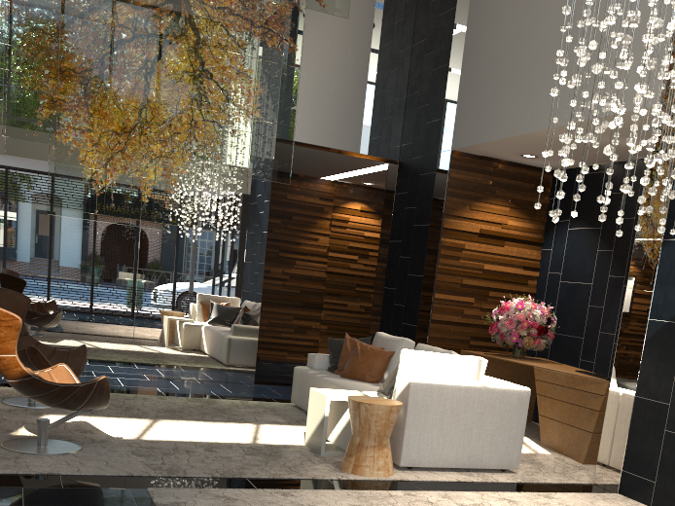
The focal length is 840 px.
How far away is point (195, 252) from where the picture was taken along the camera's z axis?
9.76 m

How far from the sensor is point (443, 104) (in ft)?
31.6

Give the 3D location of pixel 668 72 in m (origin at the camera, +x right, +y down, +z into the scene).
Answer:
(1.52, -0.81, 4.07)

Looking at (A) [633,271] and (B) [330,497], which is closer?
(B) [330,497]

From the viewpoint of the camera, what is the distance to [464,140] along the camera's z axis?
29.7 feet

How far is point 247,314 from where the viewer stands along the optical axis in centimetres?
995

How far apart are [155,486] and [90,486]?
36 centimetres

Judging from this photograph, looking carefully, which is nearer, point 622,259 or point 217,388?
point 622,259

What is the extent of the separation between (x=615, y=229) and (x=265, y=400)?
3.96 m

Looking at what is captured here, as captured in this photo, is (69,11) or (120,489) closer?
(120,489)

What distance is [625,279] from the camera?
27.0 feet

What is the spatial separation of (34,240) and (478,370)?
16.9 feet

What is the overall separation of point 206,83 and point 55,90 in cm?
139

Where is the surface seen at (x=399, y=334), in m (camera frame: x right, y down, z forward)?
(0.72, 0.94, 9.95)

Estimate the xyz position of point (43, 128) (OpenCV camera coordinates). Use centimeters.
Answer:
(-268, -107, 837)

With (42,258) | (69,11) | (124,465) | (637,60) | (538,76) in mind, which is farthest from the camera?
(42,258)

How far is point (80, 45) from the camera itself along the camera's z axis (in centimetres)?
849

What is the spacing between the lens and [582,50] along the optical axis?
14.1ft

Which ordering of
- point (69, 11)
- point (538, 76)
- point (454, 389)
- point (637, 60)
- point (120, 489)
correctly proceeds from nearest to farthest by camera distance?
point (120, 489) → point (454, 389) → point (637, 60) → point (538, 76) → point (69, 11)

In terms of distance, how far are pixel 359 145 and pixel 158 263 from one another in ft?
8.96

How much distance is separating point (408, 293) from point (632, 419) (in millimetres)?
4233

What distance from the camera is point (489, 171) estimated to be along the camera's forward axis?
9444 mm

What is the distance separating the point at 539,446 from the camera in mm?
7656
